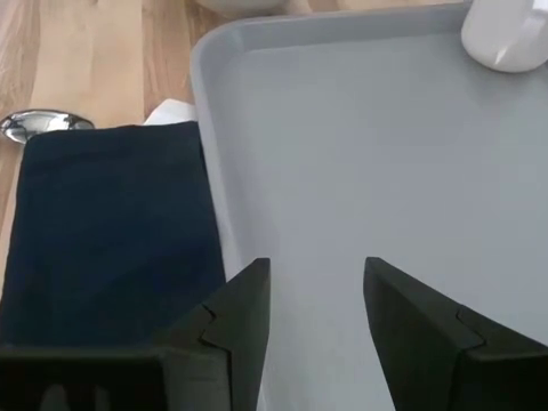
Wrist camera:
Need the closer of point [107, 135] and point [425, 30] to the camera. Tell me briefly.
Going with point [107, 135].
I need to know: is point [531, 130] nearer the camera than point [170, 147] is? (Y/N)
N.
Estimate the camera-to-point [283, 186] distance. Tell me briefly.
That's 10.2 inches.
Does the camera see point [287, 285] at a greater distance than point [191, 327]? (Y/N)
Y.
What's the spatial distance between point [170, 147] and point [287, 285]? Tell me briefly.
About 4.8 inches.
